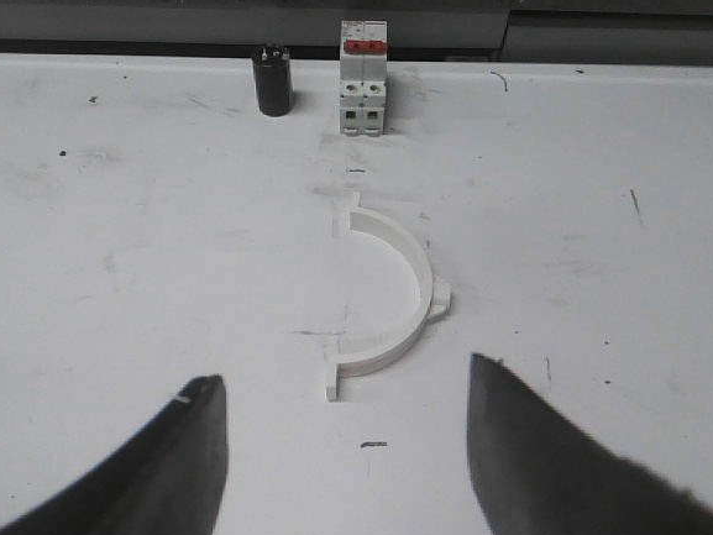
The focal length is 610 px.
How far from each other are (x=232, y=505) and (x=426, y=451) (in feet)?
0.367

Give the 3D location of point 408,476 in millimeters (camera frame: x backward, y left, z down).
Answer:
(-346, -29, 117)

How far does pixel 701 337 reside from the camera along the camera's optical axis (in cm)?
39.9

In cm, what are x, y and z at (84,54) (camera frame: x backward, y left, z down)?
(-55.5, 25.1, -19.7)

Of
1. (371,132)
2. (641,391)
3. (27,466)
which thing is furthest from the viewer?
(371,132)

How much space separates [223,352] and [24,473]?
12.6 centimetres

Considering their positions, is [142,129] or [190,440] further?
[142,129]

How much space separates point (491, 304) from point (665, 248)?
0.135 m

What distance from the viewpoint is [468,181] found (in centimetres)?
47.0

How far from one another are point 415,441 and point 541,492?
286 mm

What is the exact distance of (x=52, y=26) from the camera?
1.755 ft

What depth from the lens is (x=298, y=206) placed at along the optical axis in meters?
0.455

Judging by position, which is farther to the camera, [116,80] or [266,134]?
[116,80]

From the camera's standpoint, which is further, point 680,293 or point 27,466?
point 680,293

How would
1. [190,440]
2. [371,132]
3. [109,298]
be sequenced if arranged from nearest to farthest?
[190,440], [109,298], [371,132]

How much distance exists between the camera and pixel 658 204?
1.508 ft

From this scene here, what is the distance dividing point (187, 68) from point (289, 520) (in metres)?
0.394

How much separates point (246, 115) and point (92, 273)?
0.184 meters

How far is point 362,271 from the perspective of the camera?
0.424 metres

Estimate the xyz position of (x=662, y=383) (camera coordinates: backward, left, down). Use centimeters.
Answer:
(-38.1, -18.6, 7.0)

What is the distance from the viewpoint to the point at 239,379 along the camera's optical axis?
37.7 centimetres

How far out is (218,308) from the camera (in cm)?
40.4

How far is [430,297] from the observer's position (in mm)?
392
